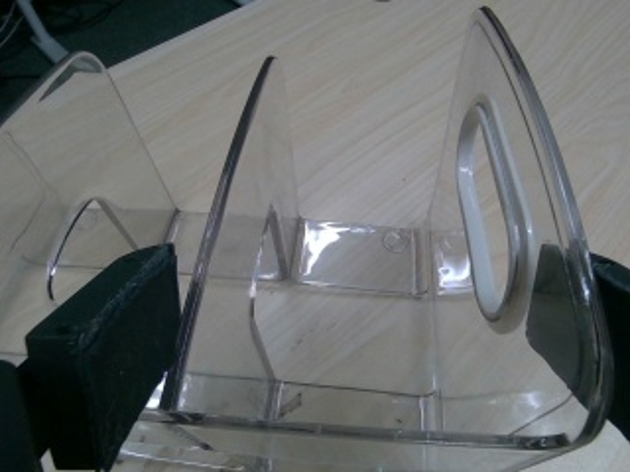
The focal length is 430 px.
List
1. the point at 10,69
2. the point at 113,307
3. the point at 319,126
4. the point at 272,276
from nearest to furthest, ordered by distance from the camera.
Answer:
the point at 113,307 → the point at 272,276 → the point at 319,126 → the point at 10,69

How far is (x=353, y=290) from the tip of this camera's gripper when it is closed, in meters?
0.135

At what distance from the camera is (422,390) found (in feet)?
0.690

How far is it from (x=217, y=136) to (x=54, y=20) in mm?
1925

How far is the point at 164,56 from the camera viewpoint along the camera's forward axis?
401 millimetres

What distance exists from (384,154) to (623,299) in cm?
24.7

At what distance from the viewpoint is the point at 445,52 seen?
0.384 m

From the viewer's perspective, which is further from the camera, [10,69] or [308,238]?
[10,69]

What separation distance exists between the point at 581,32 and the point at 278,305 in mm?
387

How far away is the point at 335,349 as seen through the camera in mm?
225

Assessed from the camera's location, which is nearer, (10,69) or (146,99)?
(146,99)

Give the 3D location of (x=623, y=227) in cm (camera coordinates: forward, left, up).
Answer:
(26.3, -19.3, 0.5)

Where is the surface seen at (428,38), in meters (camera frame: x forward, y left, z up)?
(0.400, -0.107, 0.186)

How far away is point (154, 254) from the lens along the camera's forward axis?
0.084 m

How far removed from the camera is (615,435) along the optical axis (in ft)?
0.635

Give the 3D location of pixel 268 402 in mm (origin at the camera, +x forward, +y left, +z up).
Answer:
(207, 22, -81)

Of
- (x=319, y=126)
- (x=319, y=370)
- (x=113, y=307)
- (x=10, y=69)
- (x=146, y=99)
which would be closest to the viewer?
(x=113, y=307)

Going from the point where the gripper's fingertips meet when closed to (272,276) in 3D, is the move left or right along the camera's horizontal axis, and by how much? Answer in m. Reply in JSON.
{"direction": "left", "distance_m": 0.036}

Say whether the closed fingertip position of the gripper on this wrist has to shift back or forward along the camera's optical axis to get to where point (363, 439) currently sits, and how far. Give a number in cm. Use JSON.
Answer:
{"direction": "back", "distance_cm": 3.7}

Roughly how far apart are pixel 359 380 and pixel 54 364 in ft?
0.576

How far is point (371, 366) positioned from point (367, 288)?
0.046 m

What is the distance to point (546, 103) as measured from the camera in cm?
33.5

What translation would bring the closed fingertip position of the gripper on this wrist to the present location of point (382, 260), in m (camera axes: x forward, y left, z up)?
(0.143, -0.030, -0.007)

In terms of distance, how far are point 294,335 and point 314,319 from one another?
14 millimetres

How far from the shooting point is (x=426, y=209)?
0.278m

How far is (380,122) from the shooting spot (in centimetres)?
33.0

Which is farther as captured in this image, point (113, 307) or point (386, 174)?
point (386, 174)
